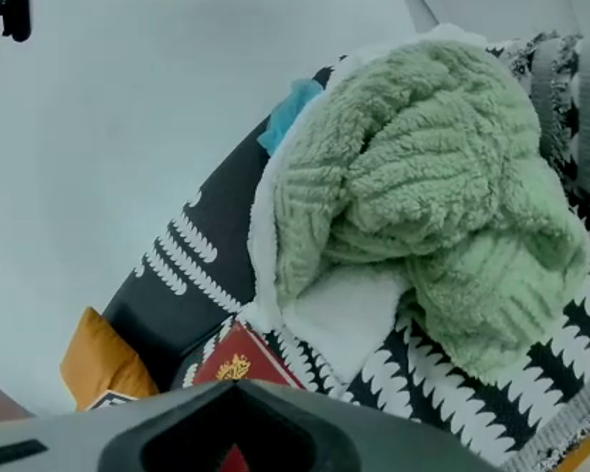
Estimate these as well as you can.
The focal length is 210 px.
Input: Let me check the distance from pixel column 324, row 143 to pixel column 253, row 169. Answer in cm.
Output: 31 cm
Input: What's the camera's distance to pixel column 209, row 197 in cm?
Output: 46 cm
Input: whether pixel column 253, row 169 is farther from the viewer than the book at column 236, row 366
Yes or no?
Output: Yes
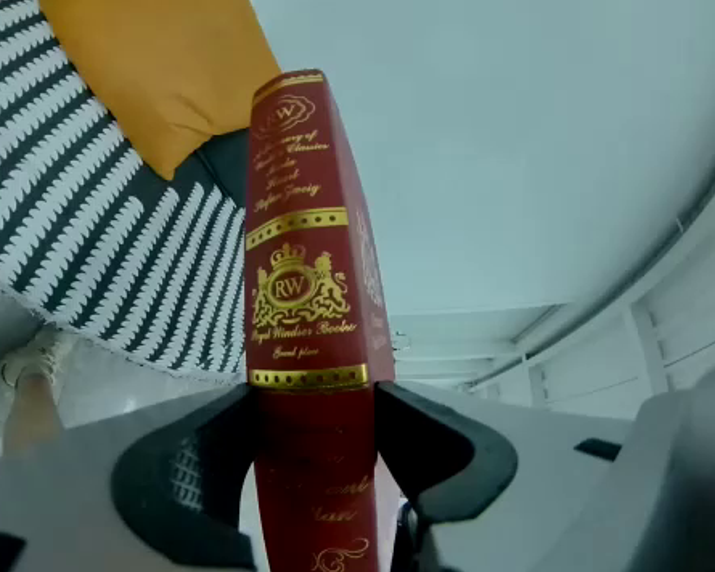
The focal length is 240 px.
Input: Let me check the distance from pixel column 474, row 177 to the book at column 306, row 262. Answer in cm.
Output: 84 cm
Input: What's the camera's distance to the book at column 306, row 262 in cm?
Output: 9 cm
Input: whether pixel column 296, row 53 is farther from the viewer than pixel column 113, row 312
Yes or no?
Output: Yes
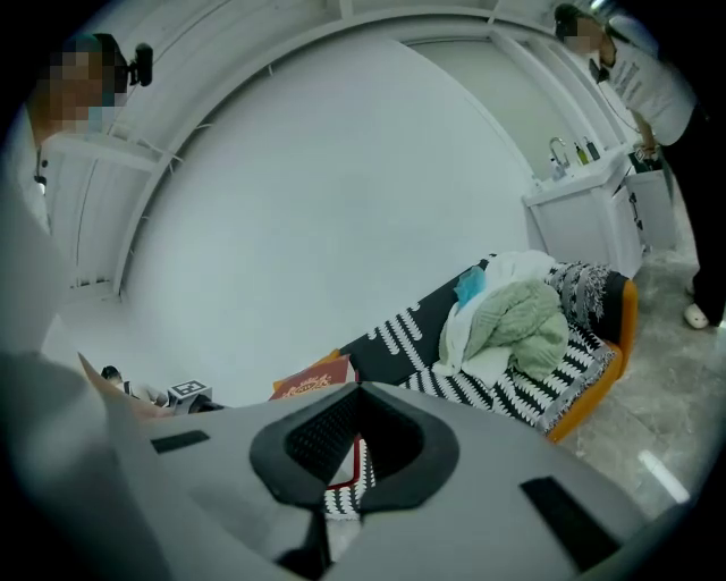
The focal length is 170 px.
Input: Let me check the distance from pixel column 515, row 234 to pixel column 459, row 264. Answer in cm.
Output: 38 cm
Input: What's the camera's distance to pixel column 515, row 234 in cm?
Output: 70 cm
